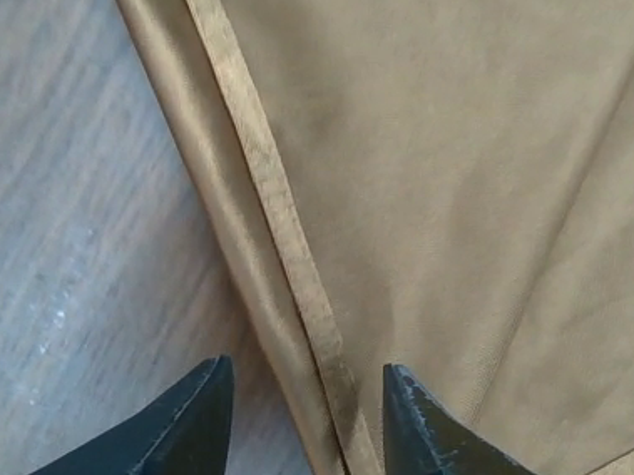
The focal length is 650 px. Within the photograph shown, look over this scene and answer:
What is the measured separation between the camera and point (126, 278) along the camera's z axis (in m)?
0.167

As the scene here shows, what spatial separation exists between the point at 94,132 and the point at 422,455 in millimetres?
115

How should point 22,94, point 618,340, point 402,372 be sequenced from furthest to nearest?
point 618,340
point 22,94
point 402,372

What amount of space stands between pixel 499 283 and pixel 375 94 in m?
0.061

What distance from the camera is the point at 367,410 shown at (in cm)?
17.8

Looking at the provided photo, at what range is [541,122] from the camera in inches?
6.89

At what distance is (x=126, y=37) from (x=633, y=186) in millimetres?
140

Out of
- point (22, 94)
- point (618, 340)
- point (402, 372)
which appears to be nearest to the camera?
point (402, 372)

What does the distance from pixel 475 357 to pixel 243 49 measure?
0.103 meters

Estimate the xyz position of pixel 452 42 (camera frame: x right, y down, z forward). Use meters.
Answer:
(0.035, -0.050, 0.170)

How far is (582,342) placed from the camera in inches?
7.24

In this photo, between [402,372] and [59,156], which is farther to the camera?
[59,156]

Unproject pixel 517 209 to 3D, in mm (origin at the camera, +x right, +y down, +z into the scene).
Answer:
(55, -7, 177)

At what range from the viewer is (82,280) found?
165 millimetres

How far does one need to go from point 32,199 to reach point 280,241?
0.202ft

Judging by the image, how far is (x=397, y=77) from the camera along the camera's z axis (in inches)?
6.67

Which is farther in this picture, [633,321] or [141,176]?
[633,321]

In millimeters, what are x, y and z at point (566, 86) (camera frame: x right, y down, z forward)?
(67, -41, 175)

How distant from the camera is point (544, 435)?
0.609ft

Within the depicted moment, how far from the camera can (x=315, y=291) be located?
17.3 cm

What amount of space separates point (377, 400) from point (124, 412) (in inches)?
2.66

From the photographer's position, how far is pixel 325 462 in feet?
0.582

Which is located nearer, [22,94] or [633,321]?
[22,94]
